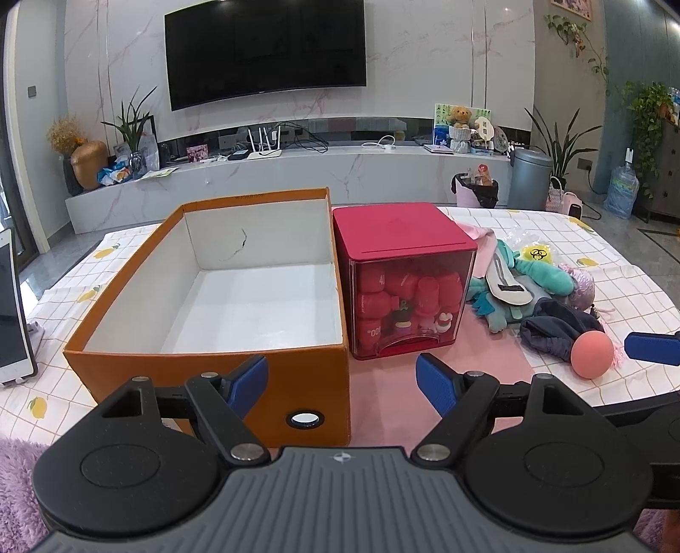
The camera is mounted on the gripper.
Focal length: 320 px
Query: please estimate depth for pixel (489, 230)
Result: 41.3 centimeters
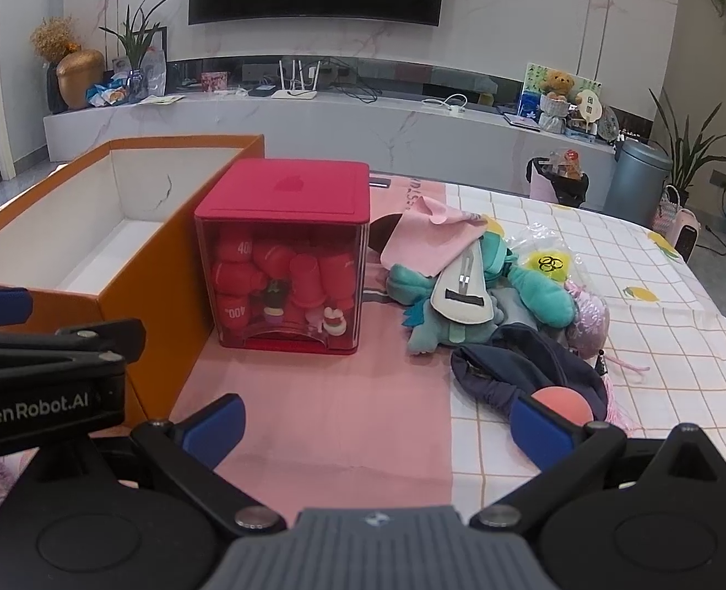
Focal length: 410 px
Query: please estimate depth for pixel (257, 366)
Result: 30.2 centimeters
